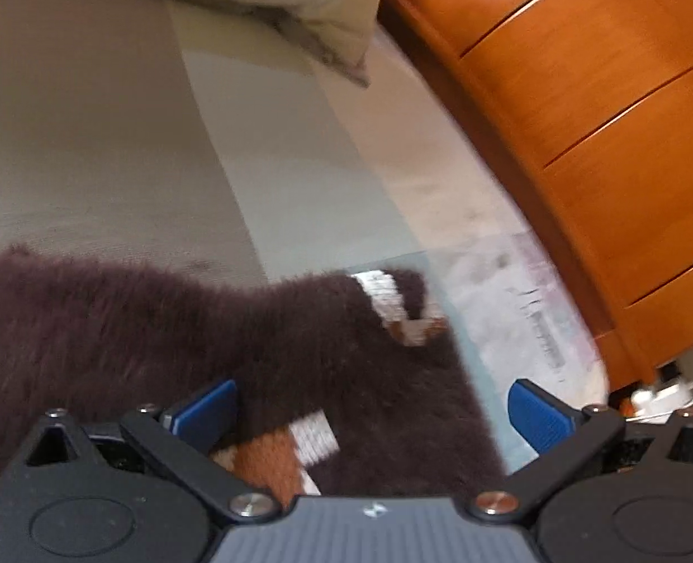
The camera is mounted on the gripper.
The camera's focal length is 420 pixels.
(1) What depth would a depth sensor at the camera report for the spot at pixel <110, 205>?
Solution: 218 millimetres.
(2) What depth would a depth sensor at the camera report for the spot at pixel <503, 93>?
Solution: 603 millimetres.
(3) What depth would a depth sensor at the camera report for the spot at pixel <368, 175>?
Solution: 401 millimetres.
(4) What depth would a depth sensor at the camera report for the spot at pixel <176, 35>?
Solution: 328 millimetres.
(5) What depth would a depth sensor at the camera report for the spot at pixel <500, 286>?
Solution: 443 millimetres.
